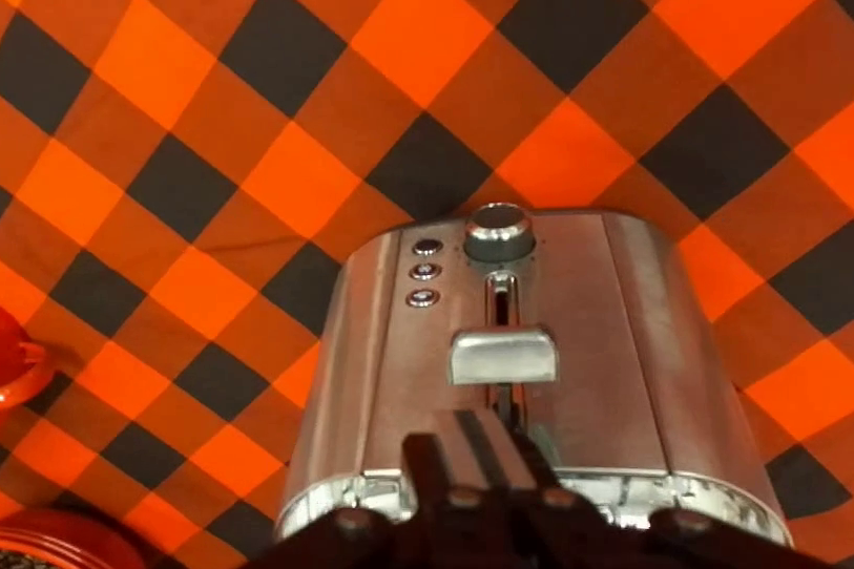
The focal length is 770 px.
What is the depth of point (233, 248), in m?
0.391
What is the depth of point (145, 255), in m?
0.403
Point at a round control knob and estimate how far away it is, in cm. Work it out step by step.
Location: (498, 243)
Edges: (466, 233), (532, 233)
Apparent span = 532 - 466 = 66 px
Real span ~ 2.5 cm
Distance from the camera = focal length * real span / apparent span = 770 * 2.5 / 66 = 29.2 cm
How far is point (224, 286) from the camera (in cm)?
40.5
